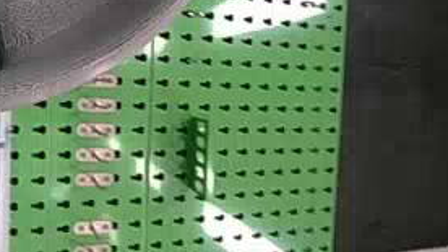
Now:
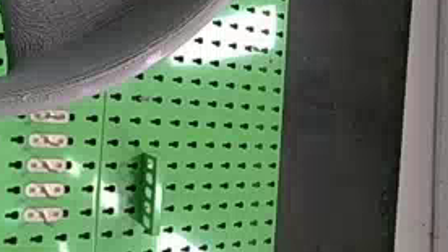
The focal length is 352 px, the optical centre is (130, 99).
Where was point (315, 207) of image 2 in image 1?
[378, 175]
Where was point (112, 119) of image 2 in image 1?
[160, 82]
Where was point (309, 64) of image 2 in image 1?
[371, 20]
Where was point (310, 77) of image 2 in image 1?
[373, 35]
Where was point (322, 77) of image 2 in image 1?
[386, 34]
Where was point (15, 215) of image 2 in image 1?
[67, 179]
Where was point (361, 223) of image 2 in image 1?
[431, 194]
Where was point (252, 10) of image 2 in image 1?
out of view
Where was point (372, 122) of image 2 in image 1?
[445, 84]
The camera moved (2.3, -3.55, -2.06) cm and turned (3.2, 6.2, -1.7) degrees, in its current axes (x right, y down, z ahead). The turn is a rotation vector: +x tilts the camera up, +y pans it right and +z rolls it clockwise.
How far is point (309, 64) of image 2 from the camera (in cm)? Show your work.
Match in image 1: (371, 20)
Lens distortion: small
Without the rotation = (371, 20) rotated by (-3.2, -6.2, 1.7) degrees = (318, 51)
Parallax in y = 51 - 64 = -13 px
Pixels from centre = 51 - 99 = -48 px
Depth = (focal length * move down - pixels from centre * move ahead) / parallax = (352 * (-3.55) - (-48) * (-2.06)) / (-13) = (-1249.6 - 98.88) / (-13) = -1348.48 / (-13) = 103.7 cm
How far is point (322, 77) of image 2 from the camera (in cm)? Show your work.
Match in image 1: (386, 34)
Lens distortion: too large to triangulate
Estimated depth: about 105.6 cm
